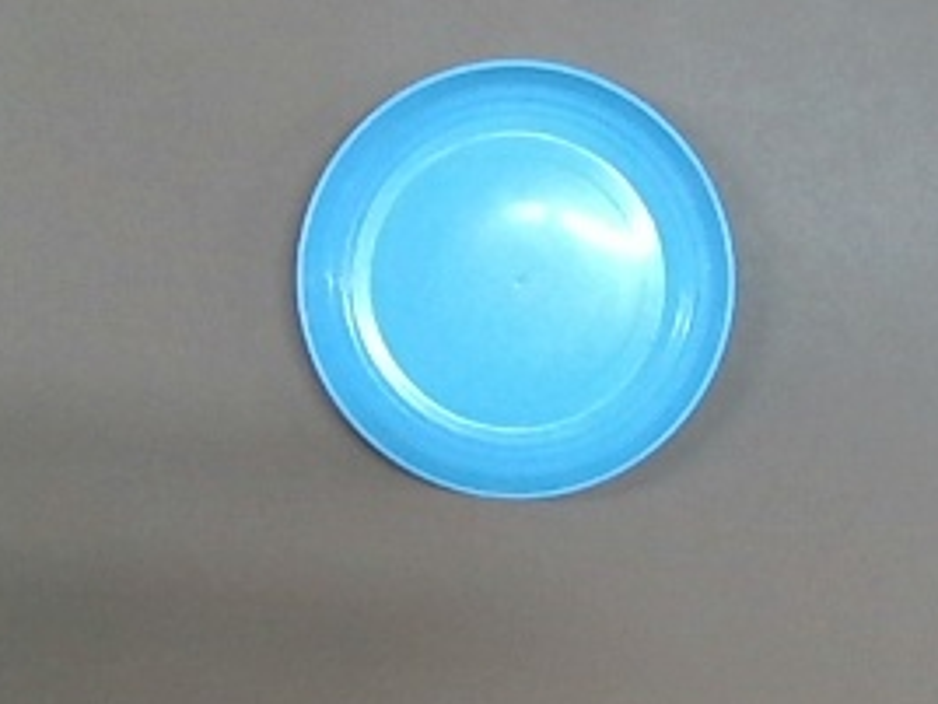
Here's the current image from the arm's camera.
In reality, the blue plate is 0.196 metres wide.
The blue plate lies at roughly 0.624 metres from the camera.
